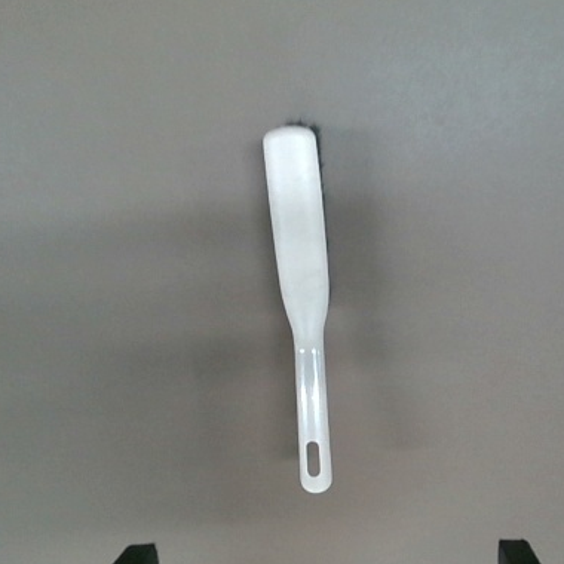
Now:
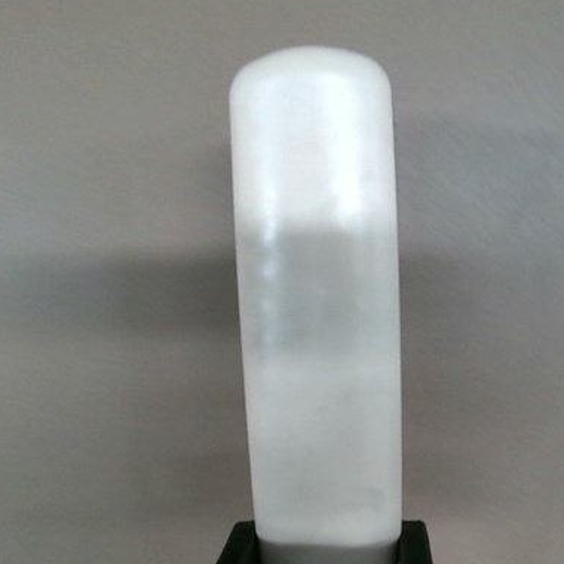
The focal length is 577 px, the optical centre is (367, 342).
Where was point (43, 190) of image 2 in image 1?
[133, 140]
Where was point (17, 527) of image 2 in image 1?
[133, 309]
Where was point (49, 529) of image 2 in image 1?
[149, 308]
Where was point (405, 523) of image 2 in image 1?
on the gripper
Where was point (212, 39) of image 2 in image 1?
[206, 63]
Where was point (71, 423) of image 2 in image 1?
[156, 254]
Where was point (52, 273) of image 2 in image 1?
[140, 180]
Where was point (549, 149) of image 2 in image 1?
[365, 104]
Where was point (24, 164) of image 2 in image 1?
[122, 128]
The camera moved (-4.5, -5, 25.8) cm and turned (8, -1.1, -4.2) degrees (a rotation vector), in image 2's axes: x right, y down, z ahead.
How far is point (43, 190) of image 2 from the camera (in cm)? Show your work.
In image 1: (133, 140)
Lens distortion: small
Corrected for the turn = (133, 140) rotated by (-8, 1.1, 4.2) degrees = (166, 213)
Disparity in x = 166 - 43 = 123 px
Pixels from centre = 166 - 367 = -201 px
Depth = (focal length × move right - pixels from centre × move ahead) / disparity = (577 × (-4.5) - (-201) × 25.8) / 123 = (-2596.5 - (-5185.8)) / 123 = 2589.3 / 123 = 21.1 cm
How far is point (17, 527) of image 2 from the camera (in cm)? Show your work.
In image 1: (133, 309)
Lens distortion: small
Corrected for the turn = (133, 309) rotated by (-8, 1.1, 4.2) degrees = (146, 373)
Disparity in y = 373 - 527 = -154 px
Pixels from centre = 373 - 342 = 31 px
Depth = (focal length × move down - pixels from centre × move ahead) / disparity = (577 × (-5) - 31 × 25.8) / (-154) = (-2885 - 799.8) / (-154) = -3684.8 / (-154) = 23.9 cm
